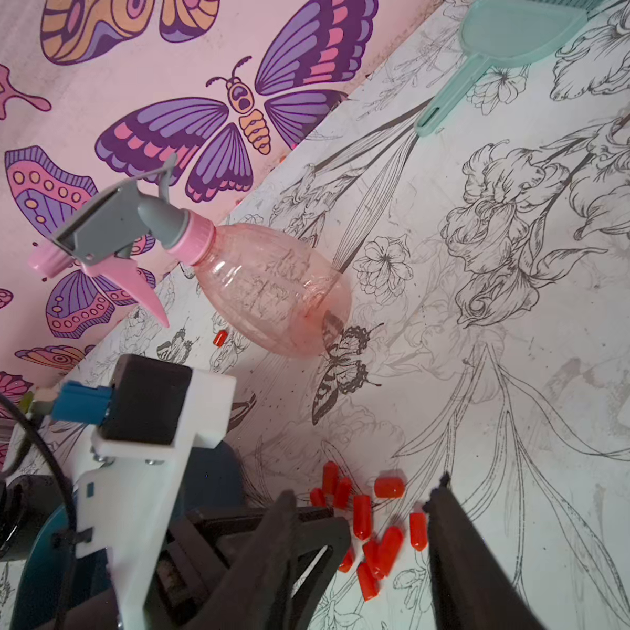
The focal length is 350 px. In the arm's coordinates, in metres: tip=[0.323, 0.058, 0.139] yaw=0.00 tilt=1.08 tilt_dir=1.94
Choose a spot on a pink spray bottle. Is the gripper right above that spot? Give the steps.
Pink spray bottle: pixel (275, 290)
Where the gripper would land: (501, 515)
Offset right in the picture ≈ -0.109 m
Offset up in the picture ≈ 0.127 m
Picture right, in the arm's axes = (cos(yaw), sin(yaw)) = (cos(0.00), sin(0.00)) = (1.000, 0.000)
Picture up, in the arm's axes = (-sin(yaw), cos(yaw)) = (0.000, 1.000)
Move = offset right * picture right + offset up * picture up = -0.109 * (1.000, 0.000) + 0.127 * (0.000, 1.000) = (-0.109, 0.127) m
New position = tip + move = (0.323, 0.058) + (-0.109, 0.127) = (0.214, 0.185) m
Distance to move = sqrt((-0.109)^2 + 0.127^2) = 0.167 m
Lined up (within 0.02 m)? 0.167 >= 0.02, so no
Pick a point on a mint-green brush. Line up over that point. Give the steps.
Mint-green brush: pixel (510, 31)
Where the gripper would land: (501, 515)
Offset right in the picture ≈ 0.073 m
Offset up in the picture ≈ 0.337 m
Picture right, in the arm's axes = (cos(yaw), sin(yaw)) = (cos(0.00), sin(0.00)) = (1.000, 0.000)
Picture up, in the arm's axes = (-sin(yaw), cos(yaw)) = (0.000, 1.000)
Move = offset right * picture right + offset up * picture up = 0.073 * (1.000, 0.000) + 0.337 * (0.000, 1.000) = (0.073, 0.337) m
New position = tip + move = (0.323, 0.058) + (0.073, 0.337) = (0.396, 0.395) m
Distance to move = sqrt(0.073^2 + 0.337^2) = 0.345 m
Lined up before the move (within 0.02 m)? 0.345 >= 0.02, so no
